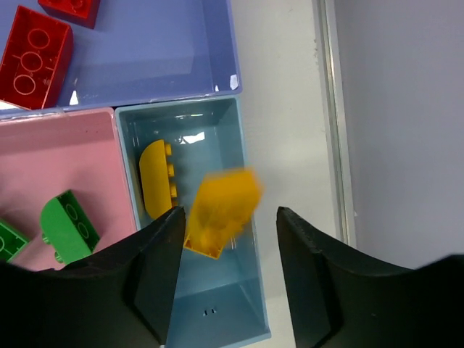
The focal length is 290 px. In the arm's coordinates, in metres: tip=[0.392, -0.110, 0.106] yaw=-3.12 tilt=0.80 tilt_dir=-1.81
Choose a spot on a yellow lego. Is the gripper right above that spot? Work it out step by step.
Yellow lego: pixel (160, 191)
Where the gripper would land: (201, 187)
Gap right in the image ≈ -0.035 m
Gap up in the image ≈ 0.002 m
Image right, in the arm's axes = (cos(yaw), sin(yaw)) = (cos(-3.12), sin(-3.12)) = (-1.000, -0.022)
Image up, in the arm's axes = (-sin(yaw), cos(yaw)) = (0.022, -1.000)
Move = gap right · image right + gap up · image up = -0.035 · (-1.000, -0.022) + 0.002 · (0.022, -1.000) = (0.035, -0.001) m
Target = tip + move = (0.392, -0.110) + (0.035, -0.001) = (0.427, -0.111) m
Length of the move = √(0.035² + (-0.001)²) = 0.035 m
Lined up (within 0.02 m)? 0.035 ≥ 0.02, so no
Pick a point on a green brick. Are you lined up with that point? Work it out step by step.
Green brick: pixel (68, 230)
Where the gripper would land: (201, 187)
Gap right in the image ≈ -0.096 m
Gap up in the image ≈ -0.022 m
Image right, in the arm's axes = (cos(yaw), sin(yaw)) = (cos(-3.12), sin(-3.12)) = (-1.000, -0.022)
Image up, in the arm's axes = (-sin(yaw), cos(yaw)) = (0.022, -1.000)
Move = gap right · image right + gap up · image up = -0.096 · (-1.000, -0.022) + (-0.022) · (0.022, -1.000) = (0.096, 0.024) m
Target = tip + move = (0.392, -0.110) + (0.096, 0.024) = (0.488, -0.086) m
Length of the move = √(0.096² + 0.024²) = 0.099 m
Lined up (within 0.02 m)? 0.099 ≥ 0.02, so no
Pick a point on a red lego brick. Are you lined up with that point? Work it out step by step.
Red lego brick: pixel (38, 54)
Where the gripper would land: (201, 187)
Gap right in the image ≈ -0.113 m
Gap up in the image ≈ 0.097 m
Image right, in the arm's axes = (cos(yaw), sin(yaw)) = (cos(-3.12), sin(-3.12)) = (-1.000, -0.022)
Image up, in the arm's axes = (-sin(yaw), cos(yaw)) = (0.022, -1.000)
Move = gap right · image right + gap up · image up = -0.113 · (-1.000, -0.022) + 0.097 · (0.022, -1.000) = (0.115, -0.095) m
Target = tip + move = (0.392, -0.110) + (0.115, -0.095) = (0.507, -0.205) m
Length of the move = √(0.115² + (-0.095)²) = 0.149 m
Lined up (within 0.02 m)? 0.149 ≥ 0.02, so no
